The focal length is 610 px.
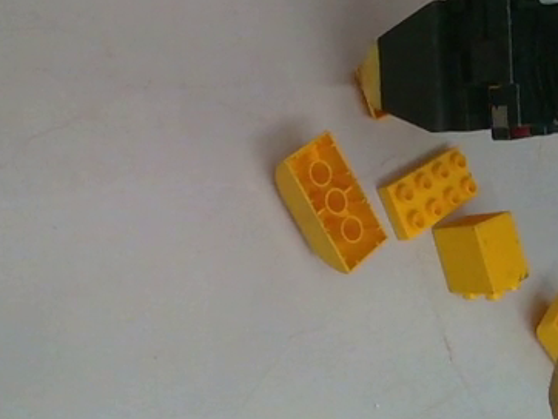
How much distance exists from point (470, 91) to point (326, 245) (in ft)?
0.319

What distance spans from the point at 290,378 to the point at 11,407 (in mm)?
127

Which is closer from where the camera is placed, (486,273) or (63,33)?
(63,33)

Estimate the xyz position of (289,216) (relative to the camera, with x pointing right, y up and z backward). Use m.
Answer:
(0.005, -0.003, -0.309)

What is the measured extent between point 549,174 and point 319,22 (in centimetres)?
20.1

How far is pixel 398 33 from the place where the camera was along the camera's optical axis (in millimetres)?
283

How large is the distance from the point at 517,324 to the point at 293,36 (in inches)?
8.79

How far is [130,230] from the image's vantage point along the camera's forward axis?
0.870ft

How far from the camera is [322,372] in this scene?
0.311 metres

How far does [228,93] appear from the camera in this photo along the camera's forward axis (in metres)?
0.298

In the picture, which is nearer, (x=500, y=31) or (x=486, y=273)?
(x=500, y=31)

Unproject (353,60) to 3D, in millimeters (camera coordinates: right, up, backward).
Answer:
(42, 85, -342)

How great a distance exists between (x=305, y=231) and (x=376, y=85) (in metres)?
0.088

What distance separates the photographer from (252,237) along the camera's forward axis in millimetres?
297

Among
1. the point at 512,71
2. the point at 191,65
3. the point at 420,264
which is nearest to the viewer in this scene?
the point at 512,71

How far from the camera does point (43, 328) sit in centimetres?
24.3

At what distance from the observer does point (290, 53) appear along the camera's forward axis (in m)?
0.320

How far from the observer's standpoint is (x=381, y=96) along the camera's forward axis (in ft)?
0.987

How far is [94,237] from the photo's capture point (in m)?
0.256

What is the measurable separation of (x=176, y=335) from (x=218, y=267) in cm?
3.6

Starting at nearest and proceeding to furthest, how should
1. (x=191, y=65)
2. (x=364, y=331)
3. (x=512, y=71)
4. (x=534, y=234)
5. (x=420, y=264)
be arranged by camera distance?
(x=512, y=71), (x=191, y=65), (x=364, y=331), (x=420, y=264), (x=534, y=234)

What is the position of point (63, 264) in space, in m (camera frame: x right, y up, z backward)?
(-0.089, -0.023, -0.249)

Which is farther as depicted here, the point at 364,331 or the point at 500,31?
the point at 364,331
